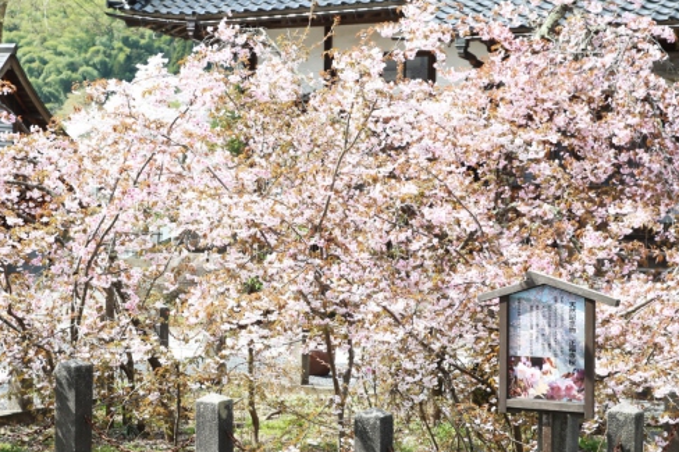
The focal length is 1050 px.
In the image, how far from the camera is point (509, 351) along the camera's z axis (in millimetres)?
5395

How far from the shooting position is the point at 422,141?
720 centimetres

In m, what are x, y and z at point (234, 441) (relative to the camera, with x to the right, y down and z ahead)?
(-0.60, 1.24, 6.02)

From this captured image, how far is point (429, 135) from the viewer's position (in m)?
7.22

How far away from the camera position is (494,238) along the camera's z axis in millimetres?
6690

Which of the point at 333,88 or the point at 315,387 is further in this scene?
the point at 315,387

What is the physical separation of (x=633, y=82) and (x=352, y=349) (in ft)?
11.0

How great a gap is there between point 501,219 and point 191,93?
2.41m

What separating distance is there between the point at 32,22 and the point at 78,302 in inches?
1716

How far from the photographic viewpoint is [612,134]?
812 centimetres

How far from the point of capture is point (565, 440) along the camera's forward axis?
524cm

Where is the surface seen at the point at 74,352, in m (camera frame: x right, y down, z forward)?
(-1.82, 0.87, 7.14)

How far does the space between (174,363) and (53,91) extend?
44033 millimetres

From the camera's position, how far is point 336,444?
836cm

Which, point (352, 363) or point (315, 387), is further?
point (315, 387)

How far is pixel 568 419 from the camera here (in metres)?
5.24

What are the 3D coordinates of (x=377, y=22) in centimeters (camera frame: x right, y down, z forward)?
(55, -295, 1536)

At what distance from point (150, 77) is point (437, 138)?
82.0 inches

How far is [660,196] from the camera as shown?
8.25 metres

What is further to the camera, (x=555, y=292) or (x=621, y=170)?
(x=621, y=170)

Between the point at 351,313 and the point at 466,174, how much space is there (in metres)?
1.71

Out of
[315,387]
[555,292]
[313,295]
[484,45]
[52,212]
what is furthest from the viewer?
[484,45]

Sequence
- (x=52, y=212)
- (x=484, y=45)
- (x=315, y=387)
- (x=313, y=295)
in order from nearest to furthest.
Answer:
(x=313, y=295) < (x=52, y=212) < (x=315, y=387) < (x=484, y=45)
